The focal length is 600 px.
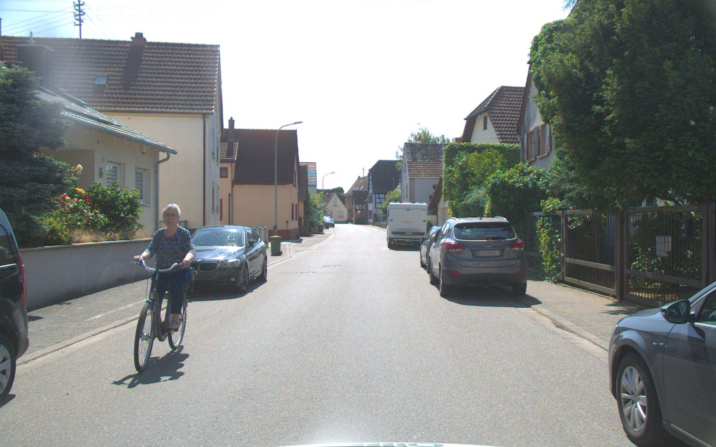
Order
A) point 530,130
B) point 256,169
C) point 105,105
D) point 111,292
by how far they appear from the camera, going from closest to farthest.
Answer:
1. point 111,292
2. point 530,130
3. point 105,105
4. point 256,169

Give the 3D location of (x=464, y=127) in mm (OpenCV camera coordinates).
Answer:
(6982, -6089, 41644)

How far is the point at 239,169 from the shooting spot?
4954 centimetres

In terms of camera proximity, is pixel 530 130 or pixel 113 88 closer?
pixel 530 130

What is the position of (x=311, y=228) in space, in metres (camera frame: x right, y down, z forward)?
(-5.88, 0.94, 68.11)

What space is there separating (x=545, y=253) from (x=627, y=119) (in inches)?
275

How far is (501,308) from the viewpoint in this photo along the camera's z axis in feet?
36.5

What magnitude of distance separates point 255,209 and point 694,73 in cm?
4271

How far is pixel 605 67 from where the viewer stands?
10.4 meters

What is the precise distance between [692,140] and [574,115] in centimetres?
201

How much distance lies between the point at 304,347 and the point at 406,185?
6134 cm

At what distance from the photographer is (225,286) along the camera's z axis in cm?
1342

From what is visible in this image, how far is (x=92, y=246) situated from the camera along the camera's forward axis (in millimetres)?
13360

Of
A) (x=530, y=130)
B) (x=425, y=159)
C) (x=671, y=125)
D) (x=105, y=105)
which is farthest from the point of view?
(x=425, y=159)

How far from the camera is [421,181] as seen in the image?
65885 millimetres

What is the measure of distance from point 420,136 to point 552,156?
169 ft

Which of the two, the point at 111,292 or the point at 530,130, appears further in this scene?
the point at 530,130

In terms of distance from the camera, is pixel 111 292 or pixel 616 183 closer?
pixel 616 183

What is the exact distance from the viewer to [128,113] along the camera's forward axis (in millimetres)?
28755

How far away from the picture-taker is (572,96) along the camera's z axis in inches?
422

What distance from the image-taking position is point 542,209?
18.1 meters

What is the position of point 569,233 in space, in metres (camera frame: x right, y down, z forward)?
(5.16, 0.33, 15.12)

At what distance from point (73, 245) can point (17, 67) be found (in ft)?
12.3
